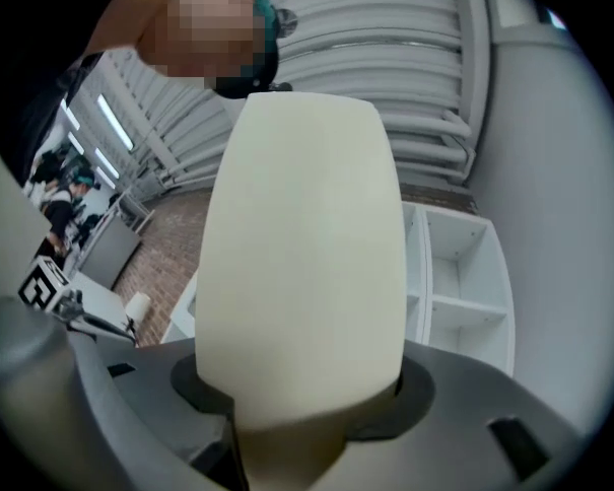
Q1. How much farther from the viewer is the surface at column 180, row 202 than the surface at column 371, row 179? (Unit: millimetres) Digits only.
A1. 1795

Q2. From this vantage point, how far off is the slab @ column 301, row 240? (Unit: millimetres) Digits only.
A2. 58

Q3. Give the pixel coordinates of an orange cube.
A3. not in this picture

